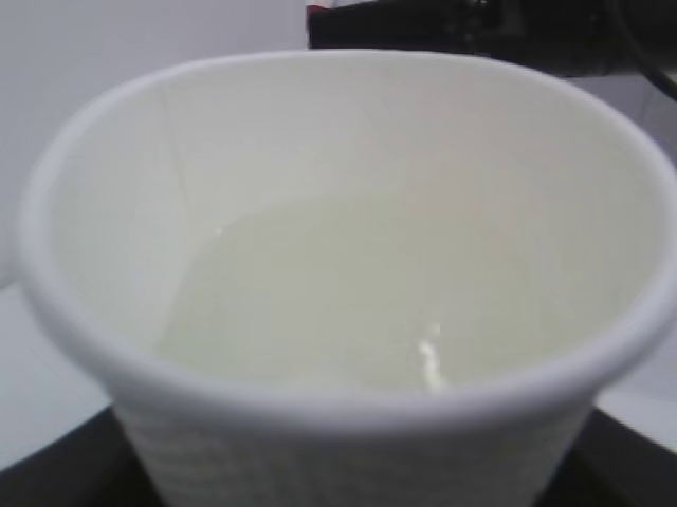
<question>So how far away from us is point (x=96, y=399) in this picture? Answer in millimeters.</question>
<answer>It's 334 millimeters away.</answer>
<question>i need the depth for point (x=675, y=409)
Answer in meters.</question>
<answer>I'd say 0.309 meters.</answer>
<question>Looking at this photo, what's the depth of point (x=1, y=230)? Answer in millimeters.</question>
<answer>I'd estimate 492 millimeters.</answer>
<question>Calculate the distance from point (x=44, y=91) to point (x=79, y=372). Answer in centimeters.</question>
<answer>Best guess: 30.2 centimeters.</answer>
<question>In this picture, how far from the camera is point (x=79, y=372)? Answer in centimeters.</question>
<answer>Approximately 35.6 centimeters.</answer>
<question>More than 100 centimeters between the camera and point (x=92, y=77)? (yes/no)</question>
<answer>no</answer>
